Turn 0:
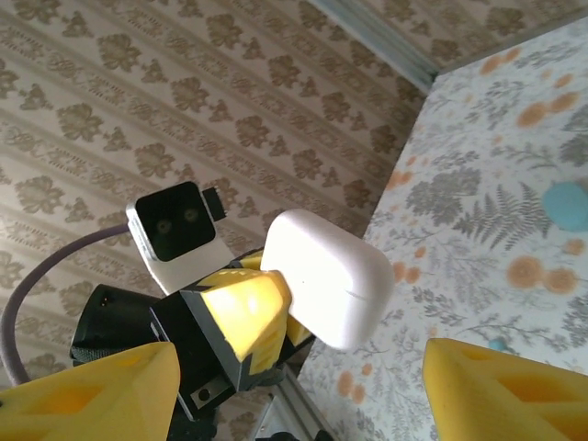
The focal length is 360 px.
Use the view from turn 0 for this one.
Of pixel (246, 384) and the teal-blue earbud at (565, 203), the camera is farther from the teal-blue earbud at (565, 203).
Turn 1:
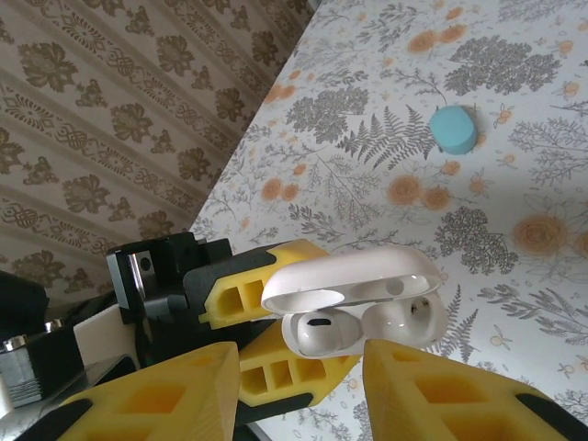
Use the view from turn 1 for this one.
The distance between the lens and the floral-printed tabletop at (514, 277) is 32.3 cm.
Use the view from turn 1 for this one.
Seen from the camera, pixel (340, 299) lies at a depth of 12.2 cm.
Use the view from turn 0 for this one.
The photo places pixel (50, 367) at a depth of 63.4 cm.
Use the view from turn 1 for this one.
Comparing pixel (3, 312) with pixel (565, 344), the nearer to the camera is pixel (3, 312).
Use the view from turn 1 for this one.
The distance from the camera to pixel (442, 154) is 41.7 cm.
